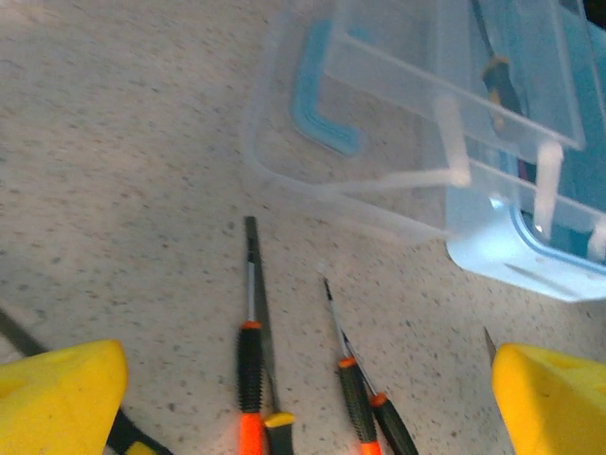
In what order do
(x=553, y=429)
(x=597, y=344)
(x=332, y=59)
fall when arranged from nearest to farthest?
1. (x=553, y=429)
2. (x=332, y=59)
3. (x=597, y=344)

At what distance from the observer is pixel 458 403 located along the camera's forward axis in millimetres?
245

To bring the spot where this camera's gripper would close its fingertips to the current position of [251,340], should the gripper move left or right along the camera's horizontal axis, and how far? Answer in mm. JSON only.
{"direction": "left", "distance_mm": 30}

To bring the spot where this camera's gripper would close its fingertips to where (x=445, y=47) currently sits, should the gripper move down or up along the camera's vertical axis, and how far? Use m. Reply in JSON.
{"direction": "up", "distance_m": 0.119}

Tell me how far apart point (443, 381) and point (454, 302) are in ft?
0.187

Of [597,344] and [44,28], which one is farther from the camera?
[597,344]

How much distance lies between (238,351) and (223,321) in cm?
1.8

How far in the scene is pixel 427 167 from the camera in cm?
30.9

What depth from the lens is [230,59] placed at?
0.902ft

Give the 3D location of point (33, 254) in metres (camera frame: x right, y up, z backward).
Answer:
(-0.139, -0.014, -0.188)

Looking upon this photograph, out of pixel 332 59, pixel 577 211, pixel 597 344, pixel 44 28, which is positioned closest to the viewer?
pixel 332 59

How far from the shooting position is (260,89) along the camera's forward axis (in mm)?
275

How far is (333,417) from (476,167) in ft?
0.523

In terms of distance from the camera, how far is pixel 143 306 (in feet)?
0.649

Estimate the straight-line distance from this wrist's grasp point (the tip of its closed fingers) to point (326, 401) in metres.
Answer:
0.140

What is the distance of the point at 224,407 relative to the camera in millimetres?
195

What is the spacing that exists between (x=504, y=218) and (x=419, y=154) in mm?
104

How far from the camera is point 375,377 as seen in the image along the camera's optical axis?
230mm

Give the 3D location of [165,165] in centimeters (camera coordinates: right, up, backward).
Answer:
(-8.6, 3.8, -22.9)

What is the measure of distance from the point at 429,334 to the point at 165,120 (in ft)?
0.751

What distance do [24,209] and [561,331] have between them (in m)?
0.388

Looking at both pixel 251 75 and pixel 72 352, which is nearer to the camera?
pixel 72 352

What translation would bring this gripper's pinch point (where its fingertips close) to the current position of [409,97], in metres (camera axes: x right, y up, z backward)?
(0.043, 0.088, -0.059)

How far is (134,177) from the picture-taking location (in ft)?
0.721

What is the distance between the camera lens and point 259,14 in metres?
0.301

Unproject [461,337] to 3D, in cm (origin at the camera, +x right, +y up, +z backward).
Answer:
(11.4, -8.0, -26.3)

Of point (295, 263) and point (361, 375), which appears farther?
point (295, 263)
